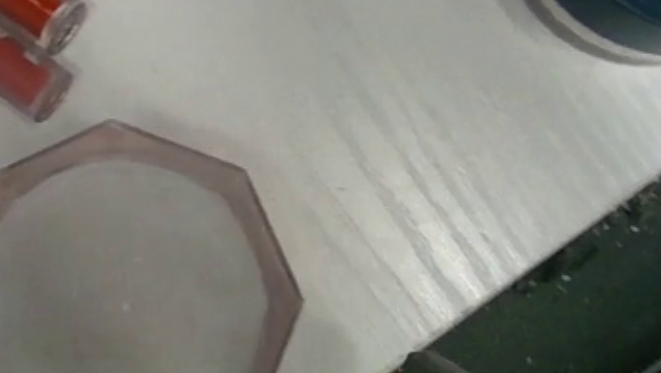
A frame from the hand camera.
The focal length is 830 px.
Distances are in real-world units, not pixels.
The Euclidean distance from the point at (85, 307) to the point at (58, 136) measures four centimetres.
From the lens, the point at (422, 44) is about nineteen centimetres away.
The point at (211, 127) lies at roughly eighteen centimetres from the camera.
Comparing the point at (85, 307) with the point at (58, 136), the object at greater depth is the point at (58, 136).
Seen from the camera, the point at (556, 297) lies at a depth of twenty centimetres.
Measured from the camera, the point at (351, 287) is eighteen centimetres away.
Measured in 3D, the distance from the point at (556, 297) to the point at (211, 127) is nine centimetres.
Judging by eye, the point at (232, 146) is eighteen centimetres from the camera.
